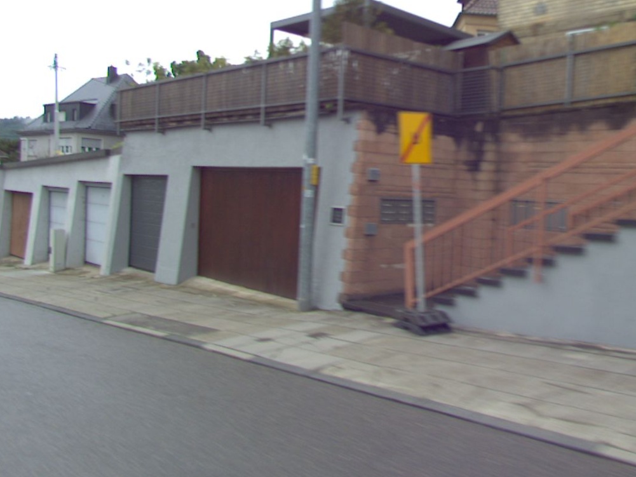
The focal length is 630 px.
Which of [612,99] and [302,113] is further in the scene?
[302,113]

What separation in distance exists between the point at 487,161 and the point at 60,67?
30826 millimetres

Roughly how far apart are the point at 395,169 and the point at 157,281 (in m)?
6.71

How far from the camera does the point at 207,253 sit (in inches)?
538

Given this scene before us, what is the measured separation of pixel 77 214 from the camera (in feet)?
61.6

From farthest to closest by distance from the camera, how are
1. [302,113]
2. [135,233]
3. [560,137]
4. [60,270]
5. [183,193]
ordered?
[60,270]
[135,233]
[183,193]
[302,113]
[560,137]

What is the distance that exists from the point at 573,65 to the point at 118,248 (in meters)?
11.6

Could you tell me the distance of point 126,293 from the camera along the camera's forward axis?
43.7 feet

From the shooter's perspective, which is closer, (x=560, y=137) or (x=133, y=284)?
(x=560, y=137)

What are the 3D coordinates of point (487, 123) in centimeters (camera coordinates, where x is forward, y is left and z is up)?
(1020, -280, 186)

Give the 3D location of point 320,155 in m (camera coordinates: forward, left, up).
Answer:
(10.04, -0.06, 1.26)

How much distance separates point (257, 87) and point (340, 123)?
2.27 meters

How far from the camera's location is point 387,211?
385 inches

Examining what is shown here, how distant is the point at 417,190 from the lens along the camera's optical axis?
10.2 metres

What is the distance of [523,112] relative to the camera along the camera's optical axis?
9.95 m

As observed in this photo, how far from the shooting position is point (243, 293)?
481 inches

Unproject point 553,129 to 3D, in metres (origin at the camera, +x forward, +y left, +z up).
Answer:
(9.53, -3.71, 1.67)

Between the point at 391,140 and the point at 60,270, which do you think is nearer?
the point at 391,140

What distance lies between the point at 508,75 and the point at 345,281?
447 centimetres

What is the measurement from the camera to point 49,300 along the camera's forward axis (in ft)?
42.5

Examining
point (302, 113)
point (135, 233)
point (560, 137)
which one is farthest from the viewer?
point (135, 233)

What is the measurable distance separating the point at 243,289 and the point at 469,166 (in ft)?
15.9

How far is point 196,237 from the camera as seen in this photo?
13788mm
